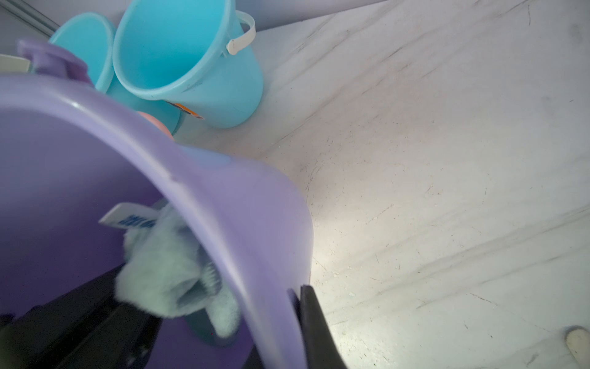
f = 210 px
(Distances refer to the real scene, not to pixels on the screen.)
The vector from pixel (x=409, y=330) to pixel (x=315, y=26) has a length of 22 inches.
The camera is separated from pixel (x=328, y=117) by 16 inches.
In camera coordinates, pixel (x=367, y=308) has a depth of 13 inches.
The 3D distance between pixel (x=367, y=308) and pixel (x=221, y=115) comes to 16 inches.
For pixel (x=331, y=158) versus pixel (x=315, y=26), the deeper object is pixel (x=315, y=26).
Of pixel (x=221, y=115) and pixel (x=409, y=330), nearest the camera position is pixel (x=409, y=330).
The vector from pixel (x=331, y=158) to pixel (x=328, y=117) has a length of 3 inches.
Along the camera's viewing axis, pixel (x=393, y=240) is 13 inches out.
